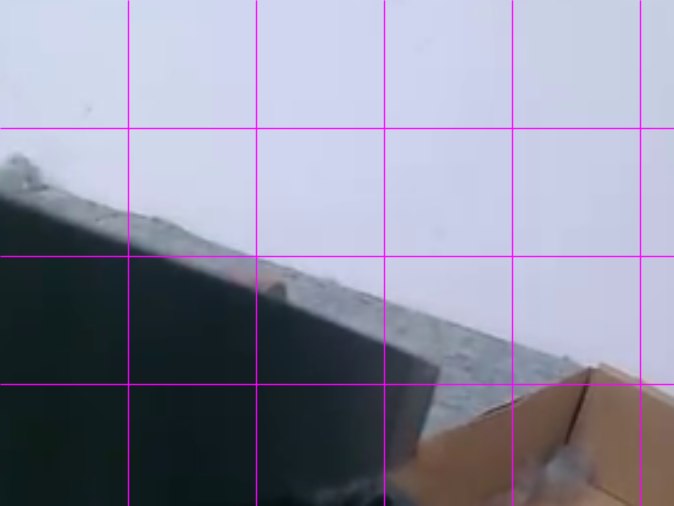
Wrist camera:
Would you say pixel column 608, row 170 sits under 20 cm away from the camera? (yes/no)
no
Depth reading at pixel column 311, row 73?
52.6 cm
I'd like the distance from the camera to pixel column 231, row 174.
56.9 cm
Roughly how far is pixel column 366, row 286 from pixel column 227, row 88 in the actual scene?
15.1 cm
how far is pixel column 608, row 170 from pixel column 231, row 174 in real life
22.8 cm
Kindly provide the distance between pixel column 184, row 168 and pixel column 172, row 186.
1.6 cm
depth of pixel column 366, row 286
54.8 cm
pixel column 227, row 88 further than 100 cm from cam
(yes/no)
no
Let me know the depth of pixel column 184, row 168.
58.2 cm
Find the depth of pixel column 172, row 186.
58.9 cm
